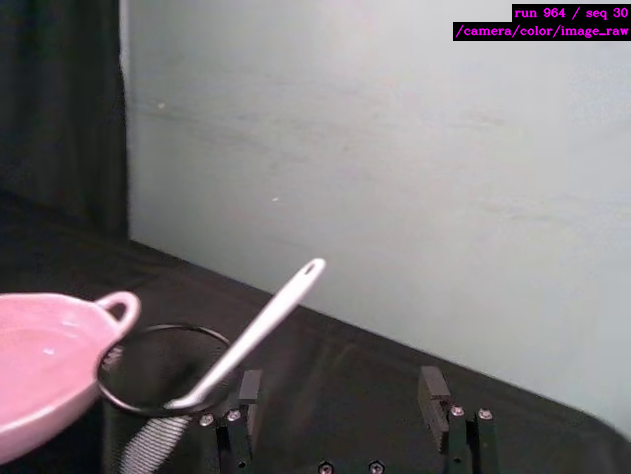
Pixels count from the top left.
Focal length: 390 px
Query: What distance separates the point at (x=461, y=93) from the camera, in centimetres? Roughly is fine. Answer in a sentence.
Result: From the lens, the point at (x=461, y=93) is about 65 centimeters away.
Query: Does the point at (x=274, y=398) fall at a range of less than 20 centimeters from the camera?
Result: no
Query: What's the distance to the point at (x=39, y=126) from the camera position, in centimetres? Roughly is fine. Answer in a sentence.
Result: Relative to the camera, the point at (x=39, y=126) sits at a depth of 79 centimeters.
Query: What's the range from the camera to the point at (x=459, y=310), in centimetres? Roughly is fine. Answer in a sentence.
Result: In camera coordinates, the point at (x=459, y=310) has a depth of 79 centimeters.
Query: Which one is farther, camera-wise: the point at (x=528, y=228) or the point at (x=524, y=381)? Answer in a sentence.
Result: Between the point at (x=528, y=228) and the point at (x=524, y=381), the more distant from the lens is the point at (x=524, y=381).
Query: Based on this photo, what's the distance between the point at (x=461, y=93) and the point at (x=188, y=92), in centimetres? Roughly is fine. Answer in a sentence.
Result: Measured point to point, the point at (x=461, y=93) and the point at (x=188, y=92) are 56 centimeters apart.
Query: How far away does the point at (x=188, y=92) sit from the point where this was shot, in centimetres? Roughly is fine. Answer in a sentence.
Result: In this image, the depth of the point at (x=188, y=92) is roughly 84 centimeters.
